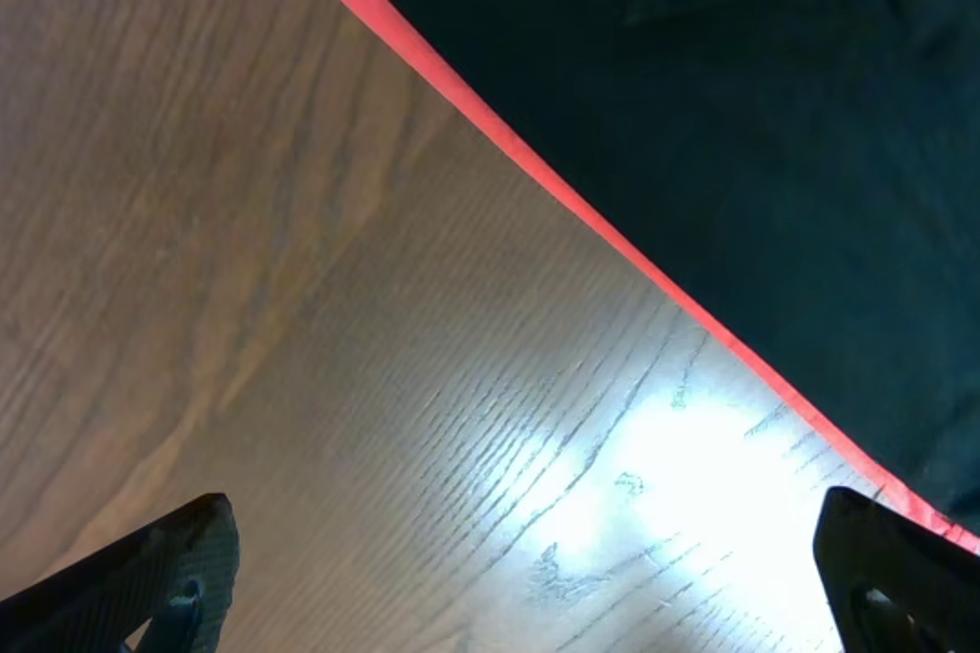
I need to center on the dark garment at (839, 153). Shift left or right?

Right

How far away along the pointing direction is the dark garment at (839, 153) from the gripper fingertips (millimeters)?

199 mm

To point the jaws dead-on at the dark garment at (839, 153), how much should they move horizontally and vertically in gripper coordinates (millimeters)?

Right by 141 mm / up by 32 mm

